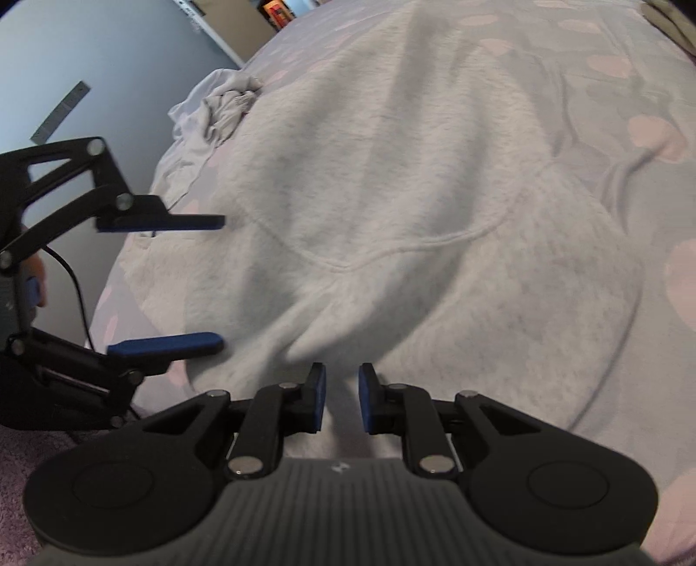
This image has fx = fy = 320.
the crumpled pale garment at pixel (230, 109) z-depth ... 55.4 cm
